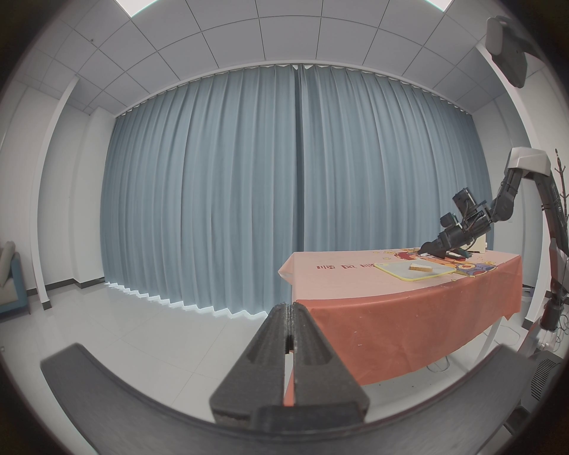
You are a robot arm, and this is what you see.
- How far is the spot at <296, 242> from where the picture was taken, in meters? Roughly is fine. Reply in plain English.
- 1.3 meters or so.
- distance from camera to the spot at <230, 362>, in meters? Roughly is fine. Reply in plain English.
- Around 0.8 meters.
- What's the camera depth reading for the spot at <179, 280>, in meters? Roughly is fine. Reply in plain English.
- It's roughly 1.4 meters from the lens.
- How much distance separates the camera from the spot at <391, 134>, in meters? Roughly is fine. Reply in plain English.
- That's 1.3 meters.
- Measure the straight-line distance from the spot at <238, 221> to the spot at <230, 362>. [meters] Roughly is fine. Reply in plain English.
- I get 1.1 meters.
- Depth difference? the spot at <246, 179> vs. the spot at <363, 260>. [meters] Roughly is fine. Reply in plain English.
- Roughly 0.8 meters farther from the camera.
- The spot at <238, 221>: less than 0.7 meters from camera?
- no
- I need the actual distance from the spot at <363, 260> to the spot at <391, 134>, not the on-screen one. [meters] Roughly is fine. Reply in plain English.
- roughly 1.6 meters
